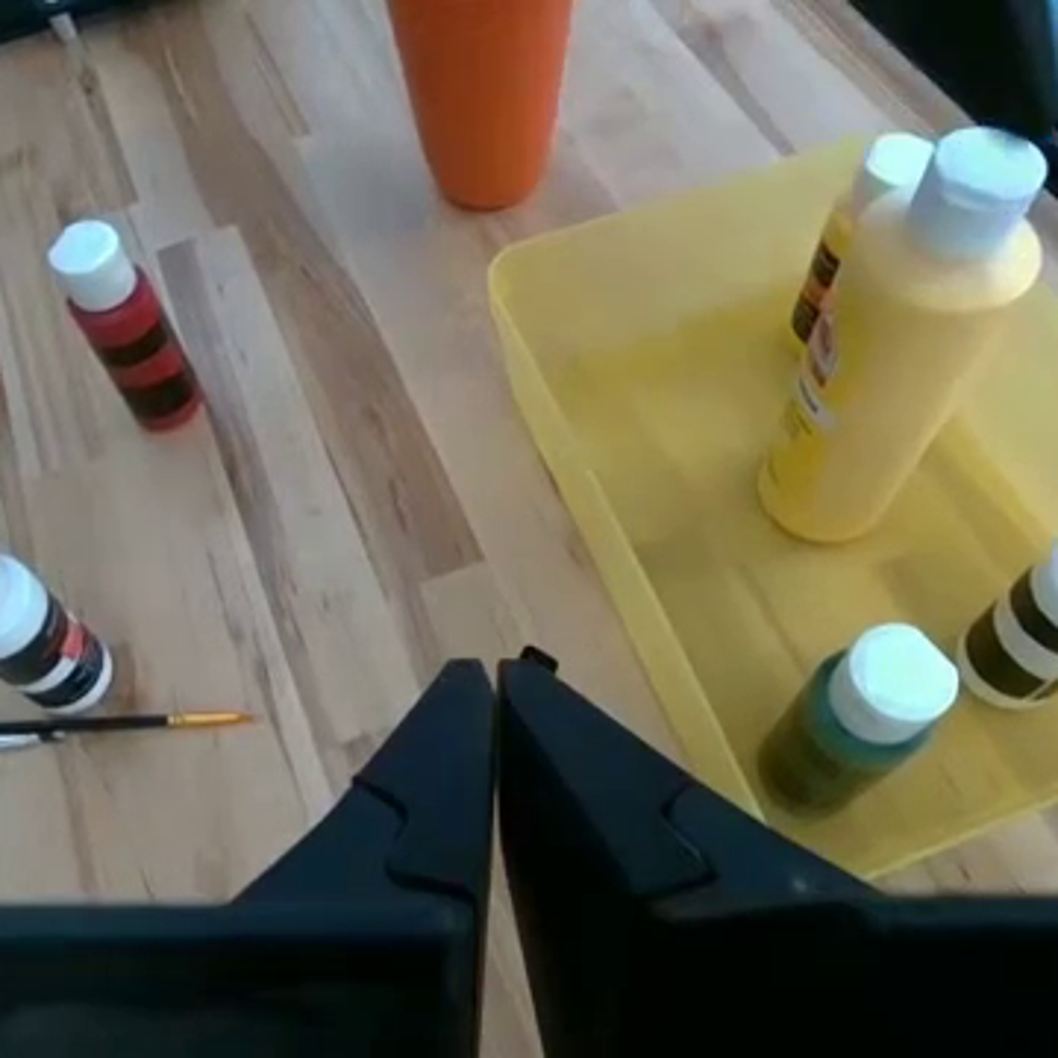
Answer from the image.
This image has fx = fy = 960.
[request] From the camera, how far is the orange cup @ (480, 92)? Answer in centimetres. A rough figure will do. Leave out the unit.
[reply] 41
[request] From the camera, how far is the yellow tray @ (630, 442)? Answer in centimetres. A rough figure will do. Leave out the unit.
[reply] 41
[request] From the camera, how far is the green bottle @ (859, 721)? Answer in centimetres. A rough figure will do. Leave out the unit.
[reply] 25
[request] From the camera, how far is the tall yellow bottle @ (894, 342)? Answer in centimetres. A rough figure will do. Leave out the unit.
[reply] 27
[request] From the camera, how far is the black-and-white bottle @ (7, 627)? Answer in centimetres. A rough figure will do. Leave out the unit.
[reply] 31
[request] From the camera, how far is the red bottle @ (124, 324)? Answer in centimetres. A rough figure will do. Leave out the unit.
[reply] 37
